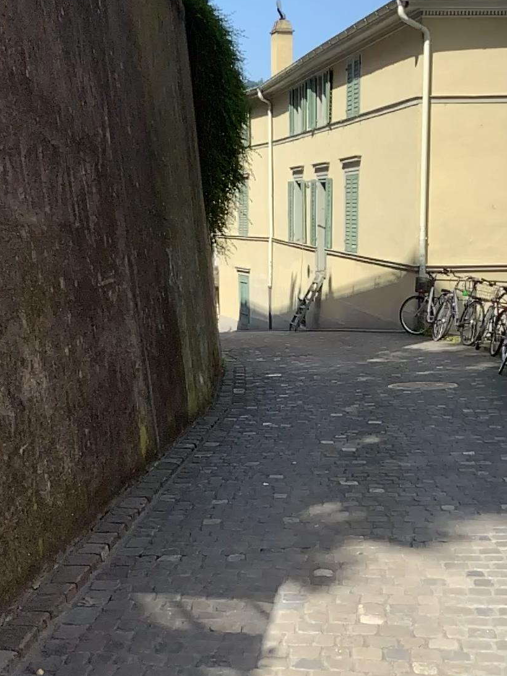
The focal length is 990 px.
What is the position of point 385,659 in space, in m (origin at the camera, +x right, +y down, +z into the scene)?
(0.44, 1.06, 3.24)

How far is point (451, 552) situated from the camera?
4.31m

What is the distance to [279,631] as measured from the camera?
3497mm

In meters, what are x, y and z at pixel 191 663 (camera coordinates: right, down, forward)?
(-0.21, 1.08, 3.25)

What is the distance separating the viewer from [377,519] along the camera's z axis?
4.89m

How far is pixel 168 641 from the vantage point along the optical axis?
11.3ft

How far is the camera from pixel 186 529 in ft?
15.8

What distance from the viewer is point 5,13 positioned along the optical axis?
4228 mm

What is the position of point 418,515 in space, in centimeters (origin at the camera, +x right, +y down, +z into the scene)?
(83, 89, 495)

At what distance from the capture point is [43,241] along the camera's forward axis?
4439 millimetres

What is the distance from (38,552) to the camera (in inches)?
161

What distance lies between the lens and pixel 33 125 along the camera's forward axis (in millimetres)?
4464
